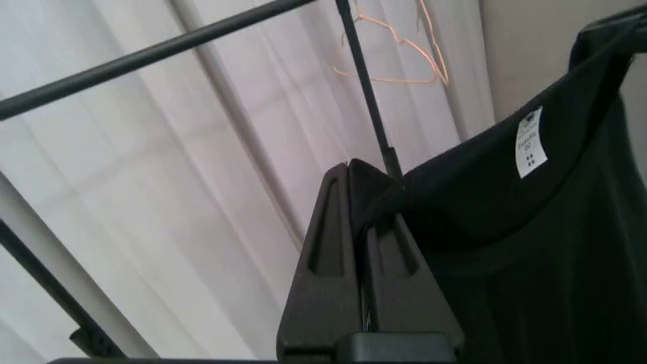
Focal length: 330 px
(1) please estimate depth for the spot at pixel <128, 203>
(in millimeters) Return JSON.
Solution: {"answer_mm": 916}
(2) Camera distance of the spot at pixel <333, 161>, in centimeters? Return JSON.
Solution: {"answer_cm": 113.8}
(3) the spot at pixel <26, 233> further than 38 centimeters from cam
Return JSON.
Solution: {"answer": true}
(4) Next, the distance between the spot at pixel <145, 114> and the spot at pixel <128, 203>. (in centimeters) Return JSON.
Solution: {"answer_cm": 25.3}
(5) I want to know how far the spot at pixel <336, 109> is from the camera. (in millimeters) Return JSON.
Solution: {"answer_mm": 1104}
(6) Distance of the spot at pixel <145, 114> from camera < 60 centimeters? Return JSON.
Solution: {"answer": false}
